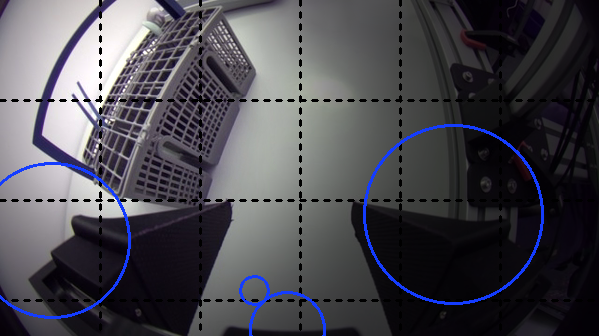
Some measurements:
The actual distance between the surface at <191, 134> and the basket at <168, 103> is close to five centimetres.
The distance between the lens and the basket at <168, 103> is sixteen centimetres.
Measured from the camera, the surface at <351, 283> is seventeen centimetres away.
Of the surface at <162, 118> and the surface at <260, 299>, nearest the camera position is the surface at <162, 118>.
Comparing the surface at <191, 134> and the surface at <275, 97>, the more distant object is the surface at <275, 97>.
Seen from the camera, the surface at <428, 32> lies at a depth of twenty-four centimetres.
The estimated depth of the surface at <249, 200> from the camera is twenty-three centimetres.
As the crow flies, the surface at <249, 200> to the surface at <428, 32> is thirty-five centimetres.
